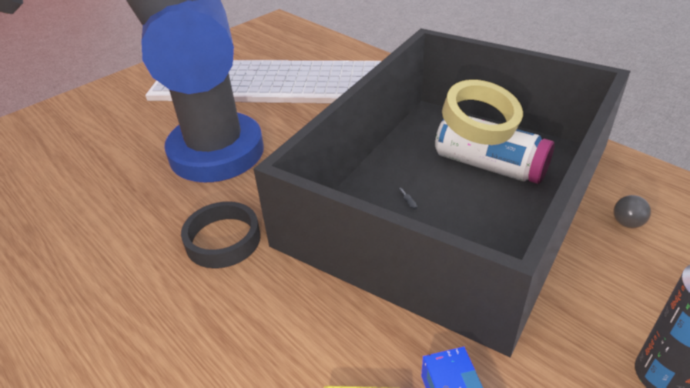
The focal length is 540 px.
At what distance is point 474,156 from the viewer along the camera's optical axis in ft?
2.33

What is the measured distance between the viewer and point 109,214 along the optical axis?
71.2cm

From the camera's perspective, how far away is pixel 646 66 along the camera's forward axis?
7.958ft

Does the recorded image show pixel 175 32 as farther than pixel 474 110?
No

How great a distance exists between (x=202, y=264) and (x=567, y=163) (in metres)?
0.50

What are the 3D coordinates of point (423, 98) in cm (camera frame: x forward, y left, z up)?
(88.1, -12.8, 15.6)

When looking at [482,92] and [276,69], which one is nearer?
[482,92]

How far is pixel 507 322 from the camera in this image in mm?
494

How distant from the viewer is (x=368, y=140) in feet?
2.50

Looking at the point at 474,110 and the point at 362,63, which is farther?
the point at 362,63

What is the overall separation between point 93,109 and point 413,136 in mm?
549

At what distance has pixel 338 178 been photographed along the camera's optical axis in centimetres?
72.1

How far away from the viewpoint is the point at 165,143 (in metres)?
0.77

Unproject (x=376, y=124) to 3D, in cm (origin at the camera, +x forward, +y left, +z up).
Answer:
(76.9, -4.6, 10.0)

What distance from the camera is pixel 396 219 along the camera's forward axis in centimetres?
50.3

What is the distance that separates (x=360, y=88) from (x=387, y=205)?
155 millimetres

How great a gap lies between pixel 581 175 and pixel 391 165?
27.3cm
